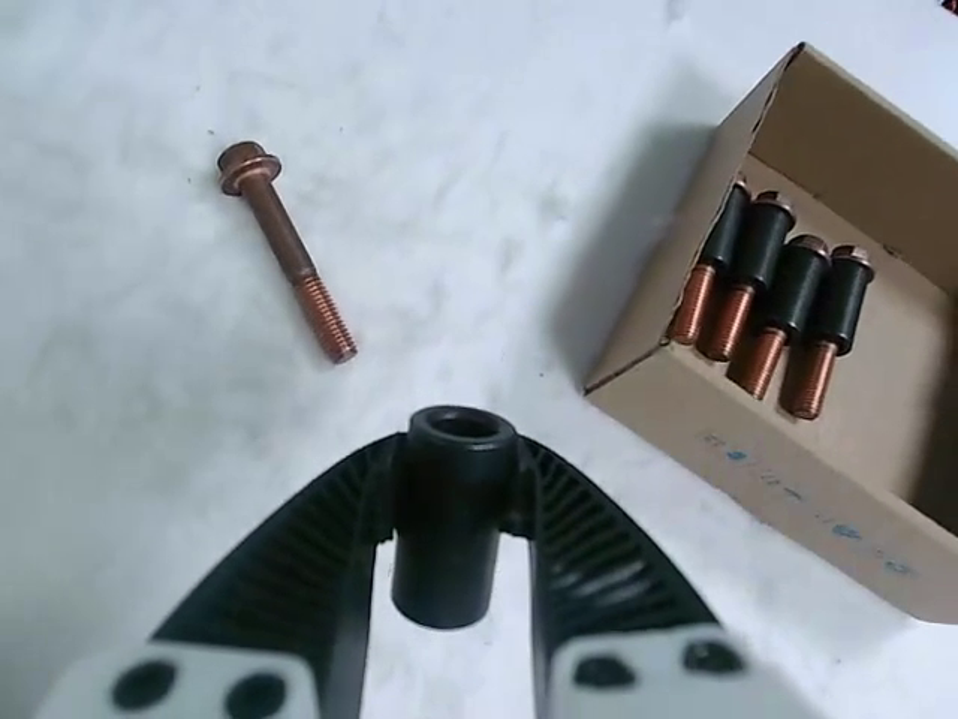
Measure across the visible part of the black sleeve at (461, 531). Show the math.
True span ~ 4.2 cm
Edge pixels: (457, 629), (468, 407)
Span in the image = sqrt((468 - 457)**2 + (629 - 407)**2) = 222 px
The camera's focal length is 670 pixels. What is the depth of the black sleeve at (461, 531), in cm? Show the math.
Distance from the camera = focal length * true span / span in the image = 670 * 4.2 / 222 = 12.7 cm
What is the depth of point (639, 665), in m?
0.077
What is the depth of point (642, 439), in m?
0.233
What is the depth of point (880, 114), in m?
0.246
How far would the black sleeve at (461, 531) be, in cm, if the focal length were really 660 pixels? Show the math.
Distance from the camera = focal length * true span / span in the image = 660 * 4.2 / 222 = 12.5 cm
